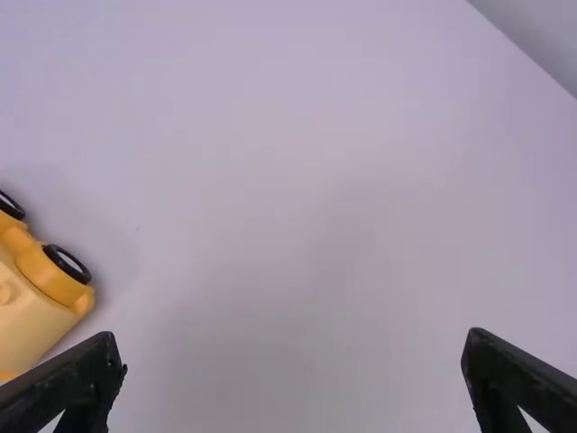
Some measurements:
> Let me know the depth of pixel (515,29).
30.9 centimetres
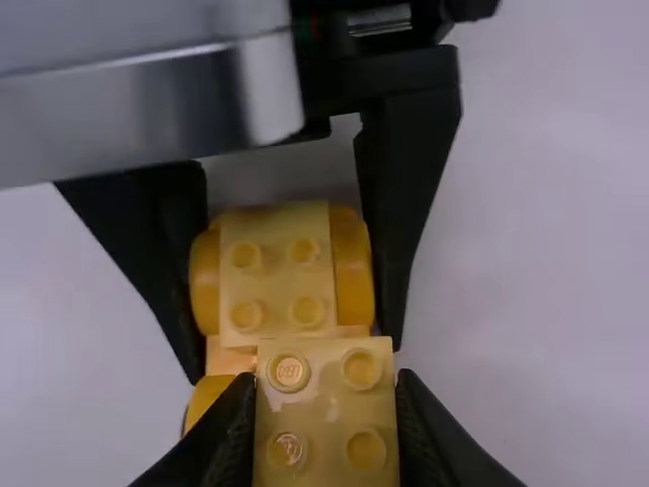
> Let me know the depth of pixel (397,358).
14.2 centimetres
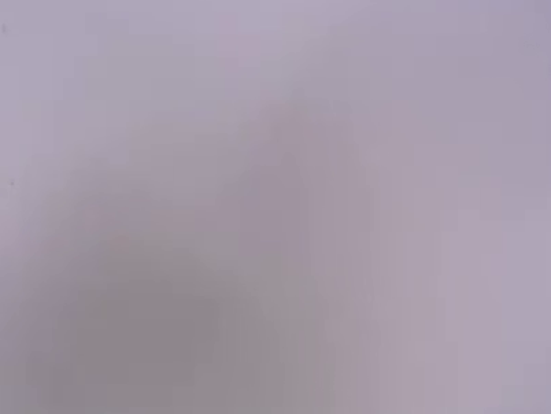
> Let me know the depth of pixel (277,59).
21.2 centimetres
